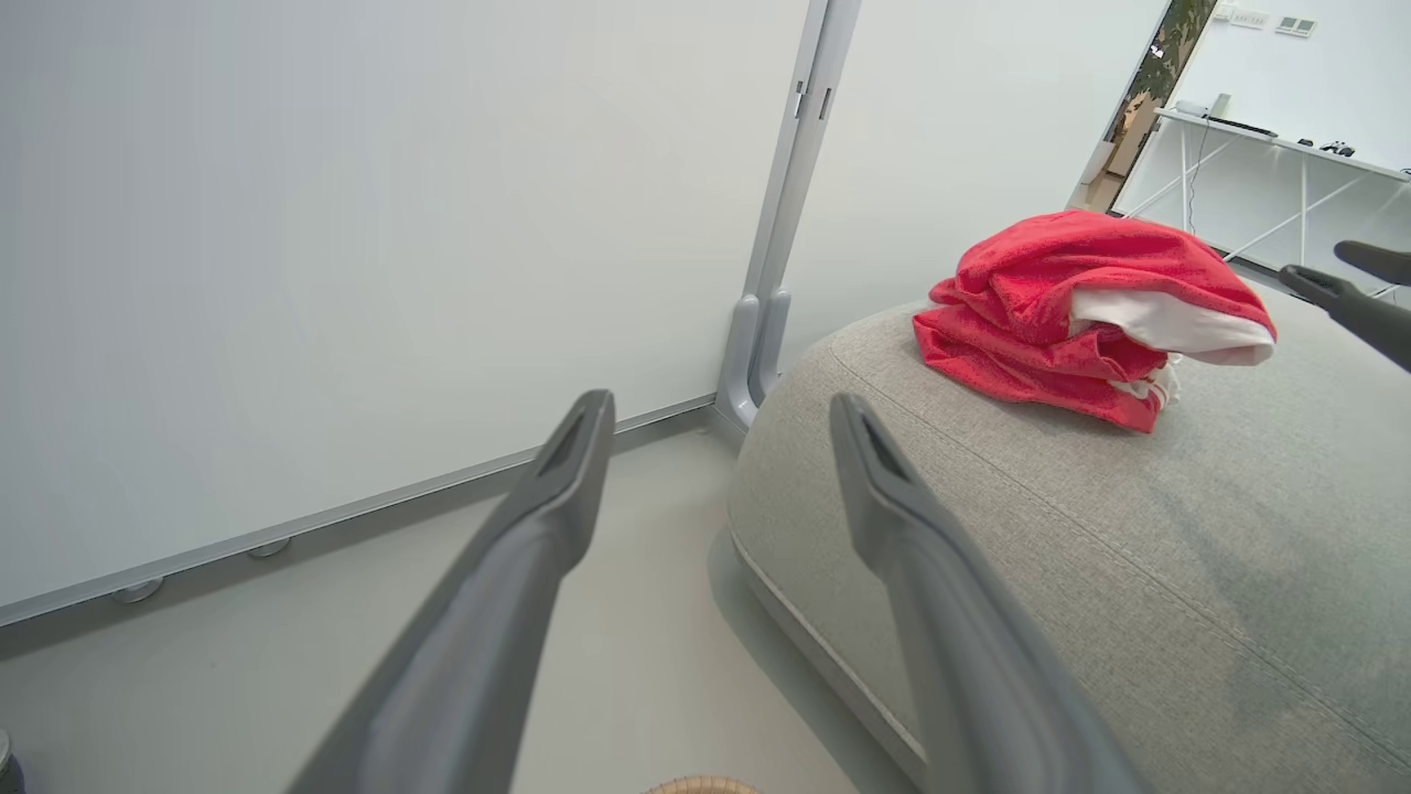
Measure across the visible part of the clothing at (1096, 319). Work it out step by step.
Real size ~ 12.3 cm
Edge pixels: (1076, 410), (1119, 219)
Apparent size = sqrt((1119 - 1076)**2 + (410 - 219)**2) = 196 px
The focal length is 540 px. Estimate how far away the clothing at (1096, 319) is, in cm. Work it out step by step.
Depth = focal length * real size / apparent size = 540 * 12.3 / 196 = 33.9 cm
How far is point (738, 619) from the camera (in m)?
0.588
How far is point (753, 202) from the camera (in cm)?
66.4
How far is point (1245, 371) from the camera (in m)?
0.470
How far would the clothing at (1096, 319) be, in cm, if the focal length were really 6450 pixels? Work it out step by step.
Depth = focal length * real size / apparent size = 6450 * 12.3 / 196 = 404.8 cm
